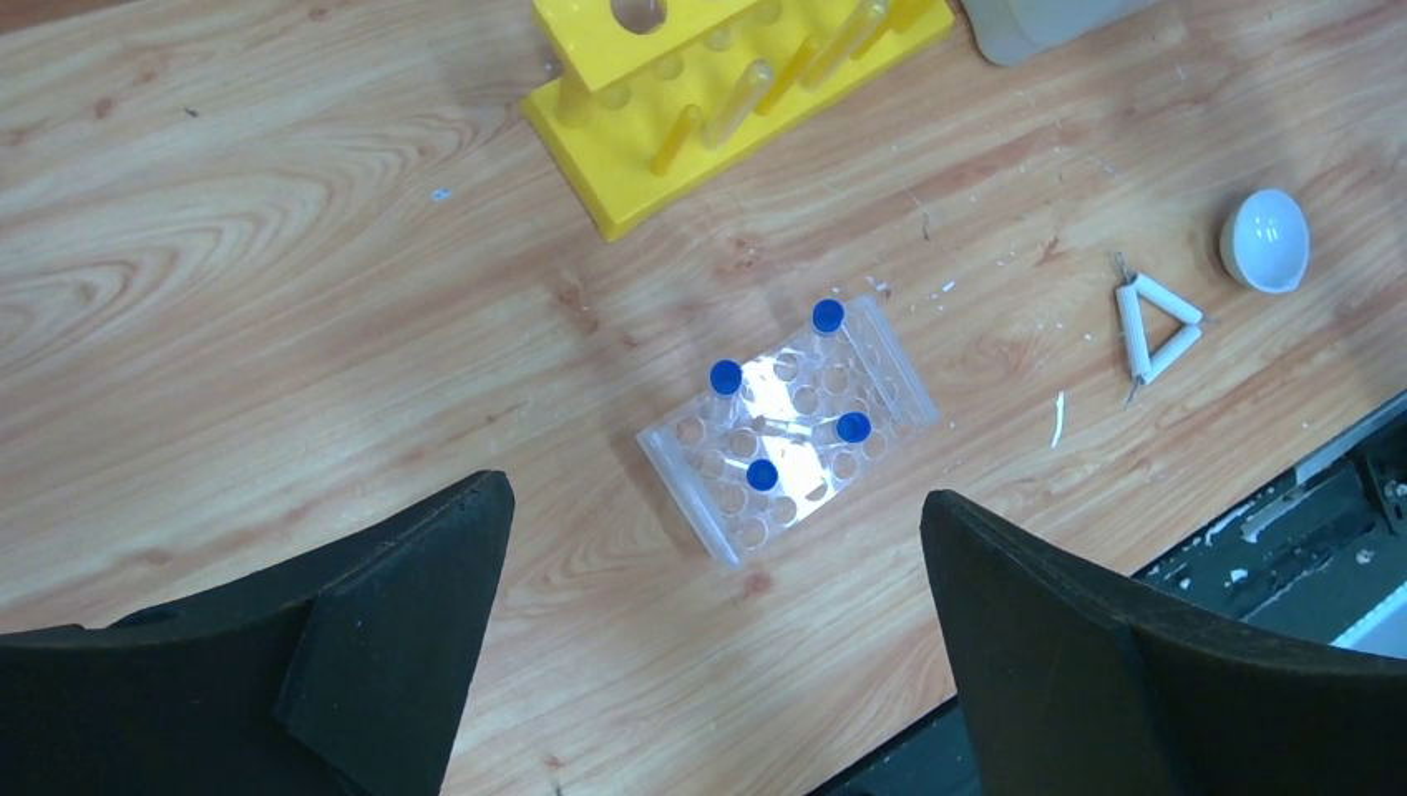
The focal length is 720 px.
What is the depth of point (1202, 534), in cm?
45.6
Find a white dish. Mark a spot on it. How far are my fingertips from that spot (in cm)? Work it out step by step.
Where the fingertips would meet: pixel (712, 494), depth ≈ 14.9 cm
White dish: pixel (1268, 228), depth ≈ 45.0 cm
Ahead = object depth - fingertip depth = 45.0 - 14.9 = 30.1 cm
Right of the fingertips ≈ 35.2 cm
Down from the fingertips ≈ -13.1 cm
Total distance = sqrt(ahead^2 + right^2 + down^2) = sqrt(30.1^2 + 35.2^2 + (-13.1)^2) = 48.1 cm
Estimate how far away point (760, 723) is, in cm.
37.4
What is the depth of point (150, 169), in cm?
30.2
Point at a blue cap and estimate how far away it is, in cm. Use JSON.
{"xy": [759, 471], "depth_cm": 29.3}
